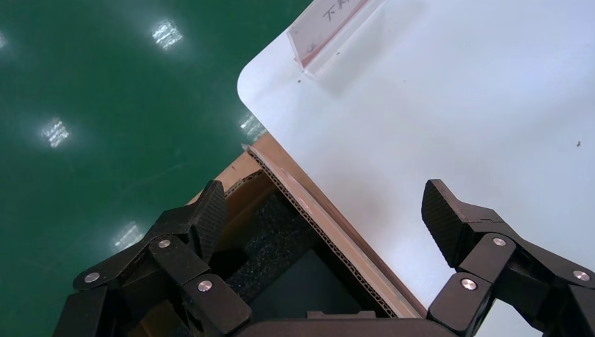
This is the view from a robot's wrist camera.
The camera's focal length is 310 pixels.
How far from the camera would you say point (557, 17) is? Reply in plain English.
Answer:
Close to 39.5 cm.
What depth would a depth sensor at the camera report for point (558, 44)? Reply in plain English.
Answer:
That's 39.1 cm.
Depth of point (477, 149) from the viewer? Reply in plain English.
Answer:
Point (477, 149) sits about 38.3 cm away.
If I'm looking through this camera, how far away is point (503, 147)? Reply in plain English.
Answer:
It's 37.9 cm away.
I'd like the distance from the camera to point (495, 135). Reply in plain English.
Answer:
Somewhere near 38.2 cm.
